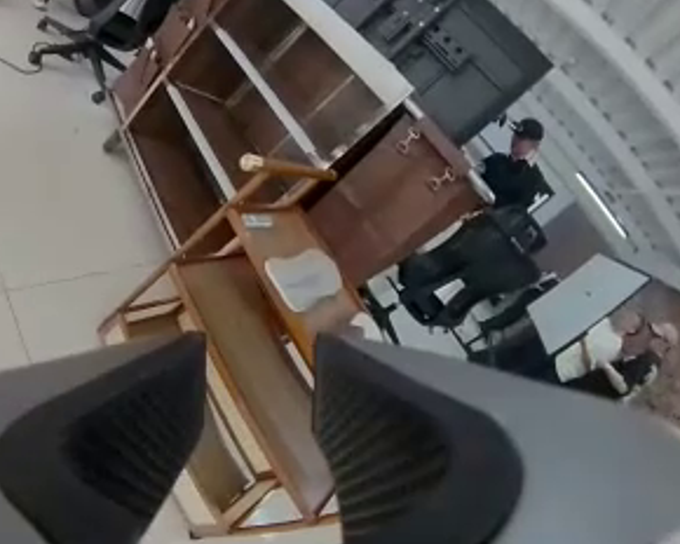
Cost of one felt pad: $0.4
The spot at pixel x=5, y=277 is how far from the camera (cm)?

76.6

depth check: the point near x=226, y=366 beyond the spot at pixel x=301, y=80? (Y/N)

N

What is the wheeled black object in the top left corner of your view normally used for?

Sitting on

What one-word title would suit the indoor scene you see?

Workspace

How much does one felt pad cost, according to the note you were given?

$0.4

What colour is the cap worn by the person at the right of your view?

Black

